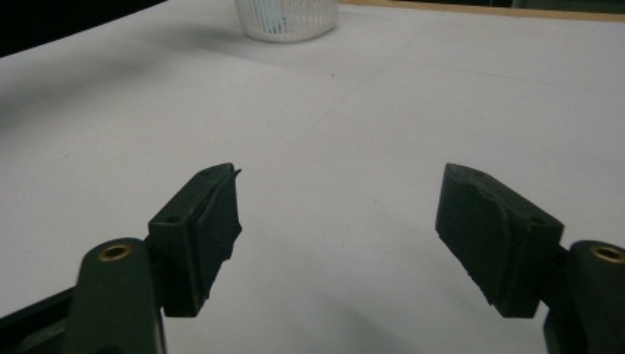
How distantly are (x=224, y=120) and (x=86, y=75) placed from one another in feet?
0.76

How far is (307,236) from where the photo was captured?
166mm

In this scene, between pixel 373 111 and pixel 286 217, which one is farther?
pixel 373 111

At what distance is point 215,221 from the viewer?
8.2 centimetres

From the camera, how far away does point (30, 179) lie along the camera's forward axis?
23.1 centimetres

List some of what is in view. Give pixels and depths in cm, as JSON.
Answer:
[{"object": "basket", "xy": [286, 19], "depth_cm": 35.0}]

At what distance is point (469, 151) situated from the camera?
201 millimetres

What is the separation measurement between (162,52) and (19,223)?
274 millimetres

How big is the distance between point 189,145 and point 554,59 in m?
0.31

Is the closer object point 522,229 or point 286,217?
point 522,229

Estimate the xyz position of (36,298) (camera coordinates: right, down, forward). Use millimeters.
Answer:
(-135, 60, 156)

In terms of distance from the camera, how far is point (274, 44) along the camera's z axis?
1.220 feet

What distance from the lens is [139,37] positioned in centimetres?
45.6

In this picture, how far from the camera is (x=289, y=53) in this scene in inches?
13.66

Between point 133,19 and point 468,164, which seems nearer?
point 468,164

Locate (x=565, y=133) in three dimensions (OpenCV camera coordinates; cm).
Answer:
(16.2, -2.8, 20.3)

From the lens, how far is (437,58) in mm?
301

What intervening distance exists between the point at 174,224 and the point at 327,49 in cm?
31.7
